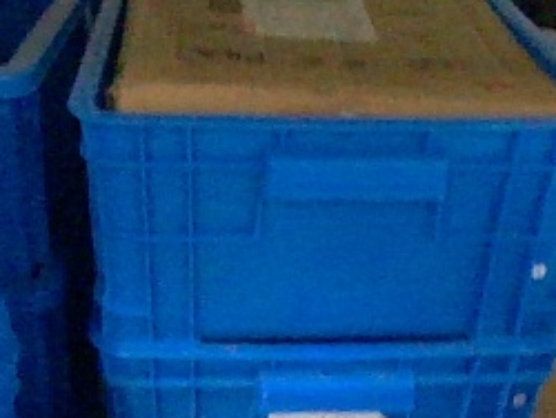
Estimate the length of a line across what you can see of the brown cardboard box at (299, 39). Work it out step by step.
Actual span ≈ 27.8 cm
Edges: (124, 35), (520, 46)
Apparent span = √((520 − 124)² + (46 − 35)²) = 396 px
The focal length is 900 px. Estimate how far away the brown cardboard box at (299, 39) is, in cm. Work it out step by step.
Depth = focal length × actual span ÷ apparent span = 900 × 27.8 ÷ 396 = 63.2 cm
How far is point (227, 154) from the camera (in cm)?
50.9
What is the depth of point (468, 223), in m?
0.550
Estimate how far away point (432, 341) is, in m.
0.593
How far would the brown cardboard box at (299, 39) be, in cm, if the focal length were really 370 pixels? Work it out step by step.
Depth = focal length × actual span ÷ apparent span = 370 × 27.8 ÷ 396 = 26.0 cm
